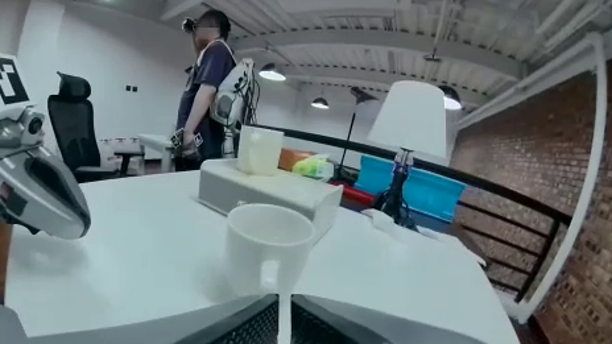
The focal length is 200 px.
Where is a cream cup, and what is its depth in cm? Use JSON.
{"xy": [257, 149], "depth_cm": 35.7}
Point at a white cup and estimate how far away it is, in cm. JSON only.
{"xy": [269, 247], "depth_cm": 14.2}
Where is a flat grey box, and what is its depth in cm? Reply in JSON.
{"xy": [278, 191], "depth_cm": 29.6}
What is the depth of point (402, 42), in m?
2.40
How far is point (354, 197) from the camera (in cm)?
67.2
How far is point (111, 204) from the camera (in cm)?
29.5
